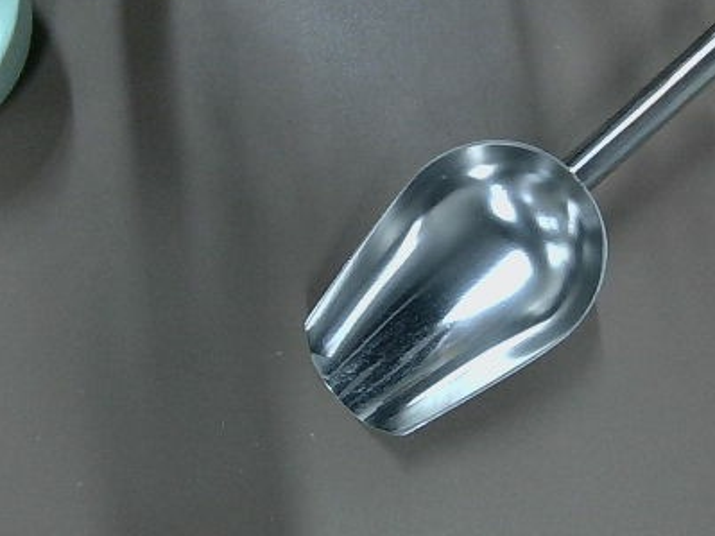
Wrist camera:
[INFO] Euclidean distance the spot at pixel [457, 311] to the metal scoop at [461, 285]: 11 millimetres
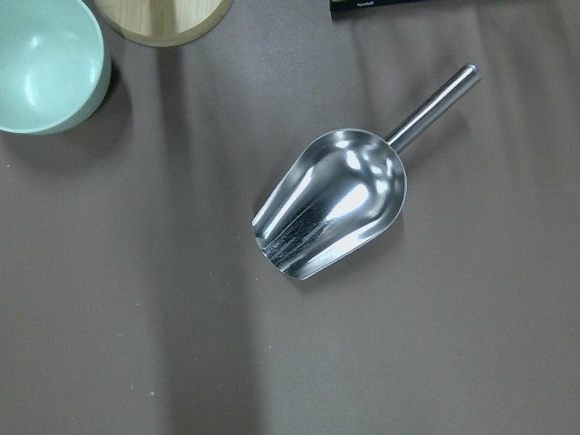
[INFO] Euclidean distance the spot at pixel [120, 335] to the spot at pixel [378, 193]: 271 millimetres
